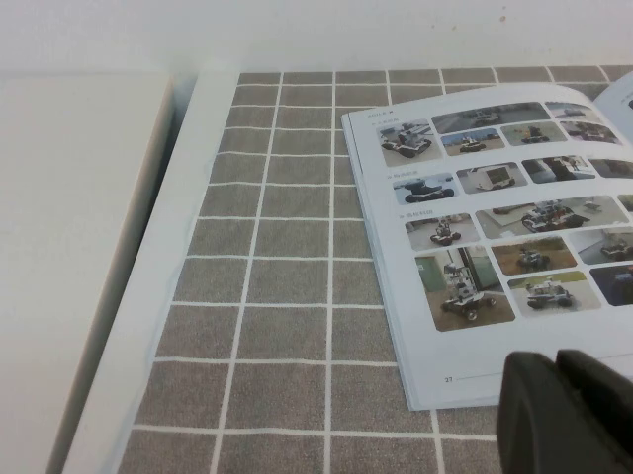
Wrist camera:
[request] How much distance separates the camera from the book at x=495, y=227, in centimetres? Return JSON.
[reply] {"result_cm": 36.1}
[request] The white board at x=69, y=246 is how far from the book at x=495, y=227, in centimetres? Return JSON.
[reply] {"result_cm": 25.9}
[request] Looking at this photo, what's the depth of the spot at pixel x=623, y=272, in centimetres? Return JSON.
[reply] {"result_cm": 32.7}
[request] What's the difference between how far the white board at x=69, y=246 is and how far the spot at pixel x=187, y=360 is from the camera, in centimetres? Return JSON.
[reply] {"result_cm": 6.6}
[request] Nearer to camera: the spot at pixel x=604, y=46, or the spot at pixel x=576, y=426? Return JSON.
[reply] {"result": "spot at pixel x=576, y=426"}
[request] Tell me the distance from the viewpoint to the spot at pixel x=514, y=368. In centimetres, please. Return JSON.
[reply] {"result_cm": 10.5}
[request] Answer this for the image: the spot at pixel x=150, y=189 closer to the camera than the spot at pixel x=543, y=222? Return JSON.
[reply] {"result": false}
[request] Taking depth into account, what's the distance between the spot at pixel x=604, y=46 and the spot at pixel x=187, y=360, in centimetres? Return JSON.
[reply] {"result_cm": 48.4}
